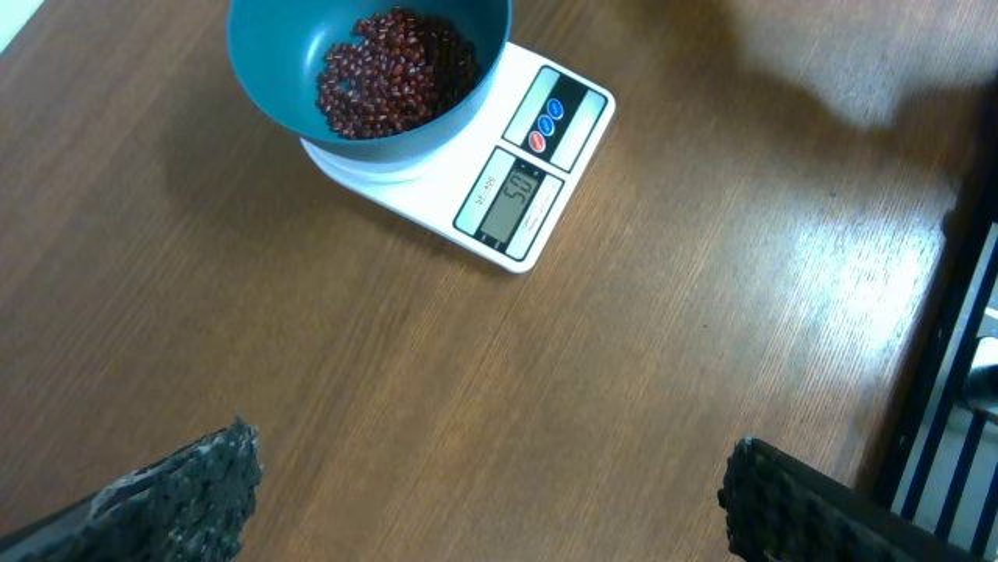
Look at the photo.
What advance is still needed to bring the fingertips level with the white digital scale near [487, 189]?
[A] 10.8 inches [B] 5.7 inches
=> A
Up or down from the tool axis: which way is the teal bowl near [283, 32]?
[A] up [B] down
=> A
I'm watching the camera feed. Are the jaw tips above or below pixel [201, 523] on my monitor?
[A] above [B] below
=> A
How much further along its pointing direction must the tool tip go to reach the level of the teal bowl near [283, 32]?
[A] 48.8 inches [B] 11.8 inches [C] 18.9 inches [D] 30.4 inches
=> B
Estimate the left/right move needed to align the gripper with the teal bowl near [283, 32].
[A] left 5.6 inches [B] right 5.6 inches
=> A
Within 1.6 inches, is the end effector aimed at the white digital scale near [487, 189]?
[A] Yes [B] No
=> A
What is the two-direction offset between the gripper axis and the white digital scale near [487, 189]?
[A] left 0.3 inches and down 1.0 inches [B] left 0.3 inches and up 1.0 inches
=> A
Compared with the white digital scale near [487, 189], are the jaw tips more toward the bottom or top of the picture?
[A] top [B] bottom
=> B
